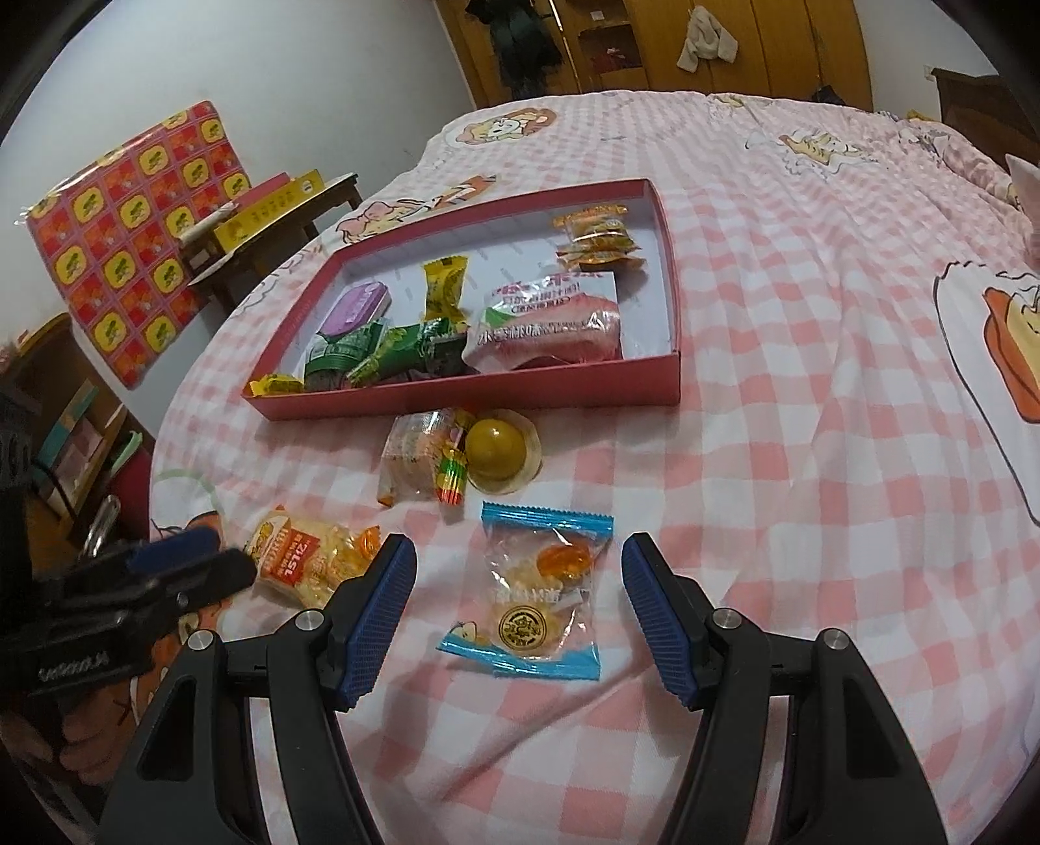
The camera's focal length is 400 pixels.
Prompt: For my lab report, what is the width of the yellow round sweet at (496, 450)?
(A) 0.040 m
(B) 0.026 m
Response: (B) 0.026 m

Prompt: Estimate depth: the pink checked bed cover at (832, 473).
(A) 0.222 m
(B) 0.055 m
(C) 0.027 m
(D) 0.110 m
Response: (D) 0.110 m

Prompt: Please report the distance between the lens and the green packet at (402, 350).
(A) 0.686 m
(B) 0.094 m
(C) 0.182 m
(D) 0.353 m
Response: (C) 0.182 m

